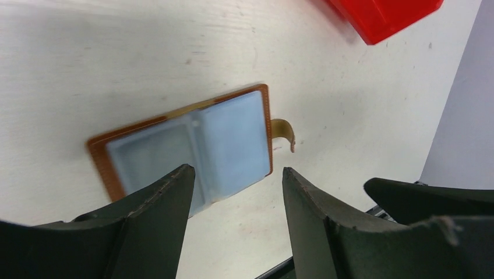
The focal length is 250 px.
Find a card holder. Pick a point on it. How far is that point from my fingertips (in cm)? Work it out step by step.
Where the fingertips would meet: at (236, 171), depth: about 14.9 cm
Card holder: at (213, 135), depth: about 21.9 cm
Forward = object depth - fingertip depth = 21.9 - 14.9 = 7.0 cm
Right of the fingertips: about -2.3 cm
Down from the fingertips: about -2.3 cm
Straight-line distance = sqrt(forward^2 + right^2 + down^2) = sqrt(7.0^2 + (-2.3)^2 + (-2.3)^2) = 7.7 cm
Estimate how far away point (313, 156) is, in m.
0.334
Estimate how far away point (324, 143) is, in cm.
34.0
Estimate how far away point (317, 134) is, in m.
0.324
